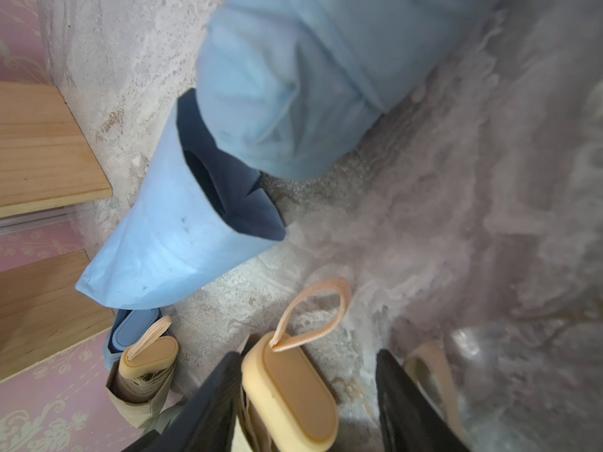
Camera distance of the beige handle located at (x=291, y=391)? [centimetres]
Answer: 11.9 cm
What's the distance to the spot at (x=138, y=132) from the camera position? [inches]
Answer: 8.3 in
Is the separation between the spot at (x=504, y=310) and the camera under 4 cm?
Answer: no
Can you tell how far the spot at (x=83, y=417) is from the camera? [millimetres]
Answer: 588 mm
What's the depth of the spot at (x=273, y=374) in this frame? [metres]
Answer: 0.120 m
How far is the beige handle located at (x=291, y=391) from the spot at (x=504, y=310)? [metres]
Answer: 0.093 m
